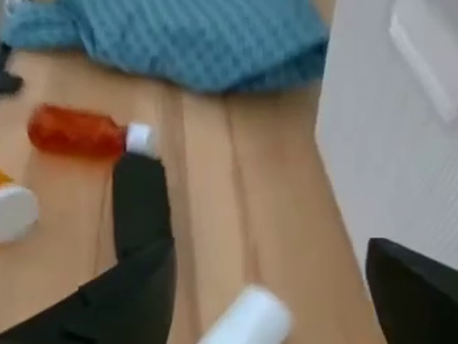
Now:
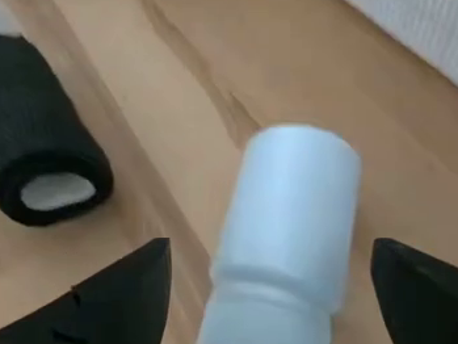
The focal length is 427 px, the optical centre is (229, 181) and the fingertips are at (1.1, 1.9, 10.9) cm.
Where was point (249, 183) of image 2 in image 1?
[235, 312]
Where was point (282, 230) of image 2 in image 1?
[238, 342]
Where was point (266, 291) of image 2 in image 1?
out of view
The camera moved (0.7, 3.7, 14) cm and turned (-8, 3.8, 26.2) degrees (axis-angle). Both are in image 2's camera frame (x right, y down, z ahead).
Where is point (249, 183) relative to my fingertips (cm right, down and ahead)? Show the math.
Same point in image 1: (235, 312)
Lens distortion: small
Without the rotation = (235, 312) rotated by (8, -3.8, -26.2) degrees = (250, 242)
Disparity in y = 242 − 183 = 59 px
Pixels from centre = 242 − 181 = 61 px
Depth = (focal length × move down − pixels from centre × move ahead) ÷ disparity = (427 × 3.7 − 61 × 14) ÷ 59 = (1579.9 − 854) ÷ 59 = 725.9 ÷ 59 = 12.3 cm
Right of the camera = (x − centre x) × depth ÷ focal length = (249 − 229) × 12.3 ÷ 427 = 0.6 cm
Down from the camera = (y − centre y) × depth ÷ focal length = (183 − 181) × 12.3 ÷ 427 = 0.1 cm
Offset = (right, down, depth) − fingertips = (0.6, 0.1, 12.3) − (1.1, 1.9, 10.9) = (-0.5, -1.8, 1.4) cm
Is that point where the fingertips would close? no
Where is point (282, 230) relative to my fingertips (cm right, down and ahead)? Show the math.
Same point in image 1: (238, 342)
Lens distortion: small
Without the rotation = (238, 342) rotated by (8, -3.8, -26.2) degrees = (265, 265)
Disparity in y = 265 − 230 = 35 px
Pixels from centre = 265 − 181 = 84 px
Depth = (focal length × move down − pixels from centre × move ahead) ÷ disparity = (427 × 3.7 − 84 × 14) ÷ 35 = (1579.9 − 1176) ÷ 35 = 403.9 ÷ 35 = 11.5 cm
Right of the camera = (x − centre x) × depth ÷ focal length = (282 − 229) × 11.5 ÷ 427 = 1.4 cm
Down from the camera = (y − centre y) × depth ÷ focal length = (230 − 181) × 11.5 ÷ 427 = 1.3 cm
Offset = (right, down, depth) − fingertips = (1.4, 1.3, 11.5) − (1.1, 1.9, 10.9) = (0.3, -0.6, 0.6) cm
Is that point where the fingertips would close? maybe
